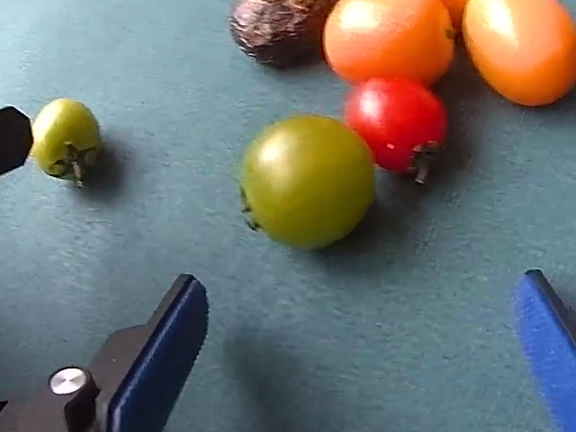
> If the photo were rotated 360 degrees, which side would the small green tomato at <67, 135> end up on, right or left?
left
> To push the small green tomato at <67, 135> off the nearer of the photo's left and right edges, which side of it do I poke, right or left?
right
